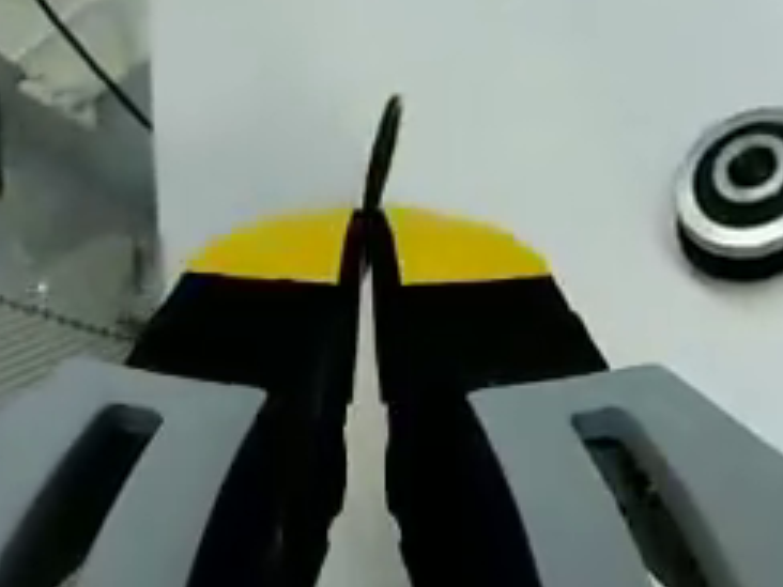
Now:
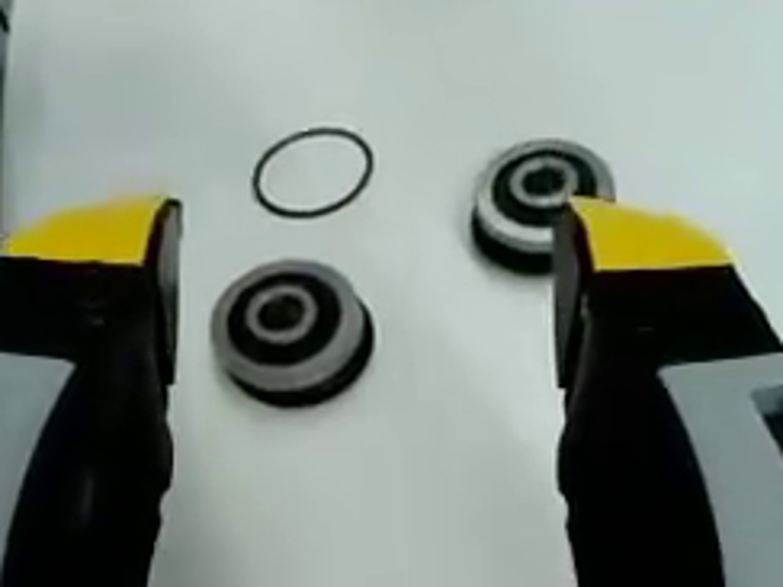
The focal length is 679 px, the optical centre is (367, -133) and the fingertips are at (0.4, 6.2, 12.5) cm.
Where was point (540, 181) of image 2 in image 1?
[748, 167]
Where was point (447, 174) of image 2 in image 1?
[641, 184]
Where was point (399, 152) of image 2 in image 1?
[570, 168]
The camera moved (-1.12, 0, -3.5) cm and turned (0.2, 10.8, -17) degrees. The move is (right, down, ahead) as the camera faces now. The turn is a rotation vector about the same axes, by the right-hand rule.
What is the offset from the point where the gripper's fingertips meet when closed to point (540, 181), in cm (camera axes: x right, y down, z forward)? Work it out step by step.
In image 1: (748, 167)
Lens distortion: too large to triangulate
Estimated depth: about 18.0 cm
Right of the camera: about 5.1 cm
Down from the camera: about 9.2 cm
From the fingertips = (right, down, depth) - fingertips = (5.1, 9.2, 18.0) - (0.4, 6.2, 12.5) = (4.7, 3.0, 5.5) cm
Between the fingers? no
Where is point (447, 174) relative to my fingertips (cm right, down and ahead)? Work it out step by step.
In image 1: (641, 184)
Lens distortion: too large to triangulate
Estimated depth: about 21.3 cm
Right of the camera: about 2.7 cm
Down from the camera: about 10.4 cm
From the fingertips = (right, down, depth) - fingertips = (2.7, 10.4, 21.3) - (0.4, 6.2, 12.5) = (2.3, 4.2, 8.8) cm
Between the fingers? no
